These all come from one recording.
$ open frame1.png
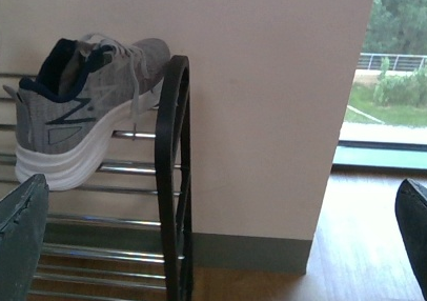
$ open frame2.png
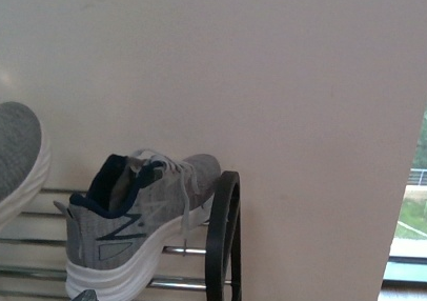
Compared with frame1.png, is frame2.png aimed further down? no
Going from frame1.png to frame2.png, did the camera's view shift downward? no
